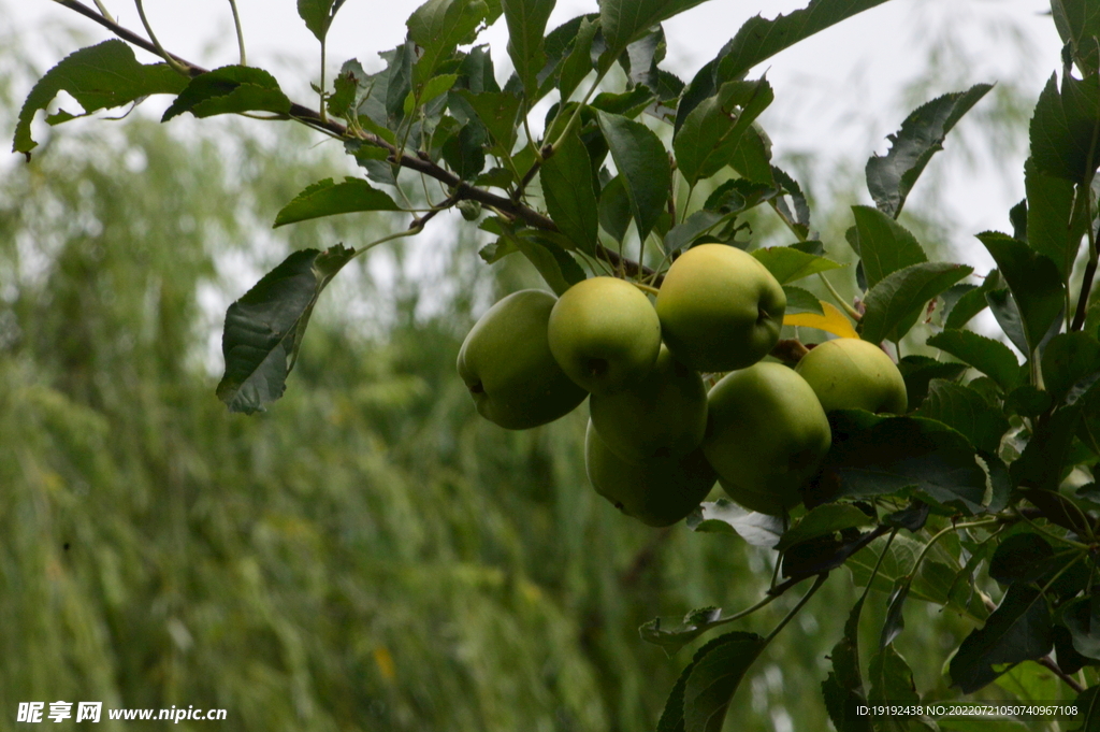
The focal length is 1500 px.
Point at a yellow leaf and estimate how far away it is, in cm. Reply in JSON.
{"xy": [824, 321], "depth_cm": 80.1}
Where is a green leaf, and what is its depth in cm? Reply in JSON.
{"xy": [96, 85], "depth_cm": 73.3}
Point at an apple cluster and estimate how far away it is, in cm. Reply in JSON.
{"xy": [669, 383], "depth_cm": 72.5}
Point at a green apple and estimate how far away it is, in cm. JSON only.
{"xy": [765, 436], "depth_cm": 71.1}
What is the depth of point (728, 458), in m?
0.737
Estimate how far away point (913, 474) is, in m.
0.699
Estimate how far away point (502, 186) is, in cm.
74.4
